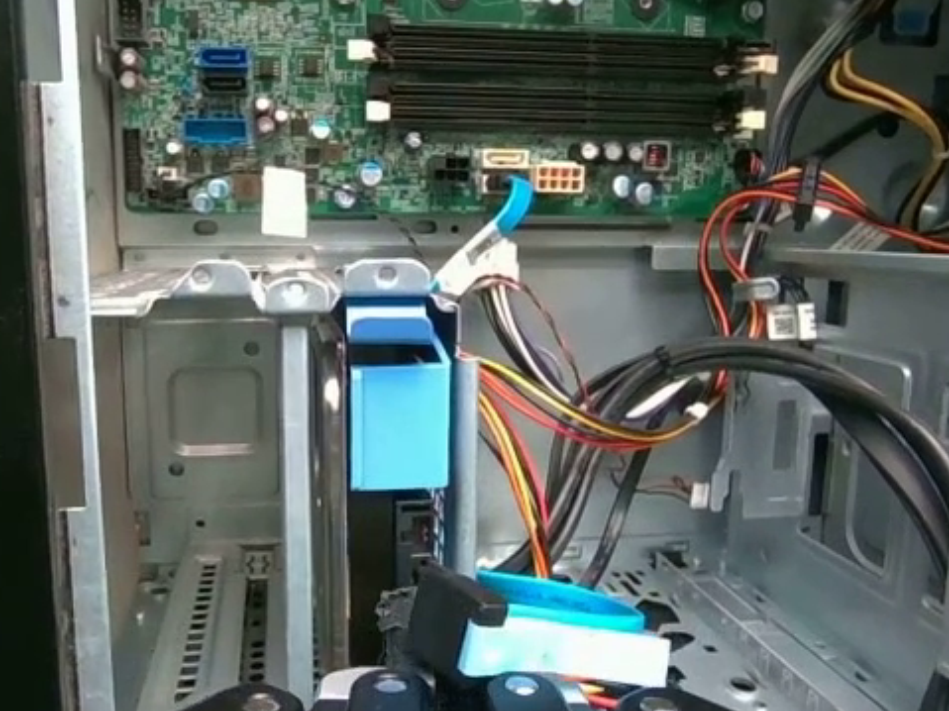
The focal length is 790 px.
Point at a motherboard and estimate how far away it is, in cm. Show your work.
Position in the image: (415, 34)
Opposite edges: (113, 40), (755, 40)
Apparent size = 755 - 113 = 642 px
Actual size ≈ 24.1 cm
Distance = focal length × actual size / apparent size = 790 × 24.1 / 642 = 29.7 cm
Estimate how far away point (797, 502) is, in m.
0.290
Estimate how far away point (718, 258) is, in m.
0.313
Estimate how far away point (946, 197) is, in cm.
32.6
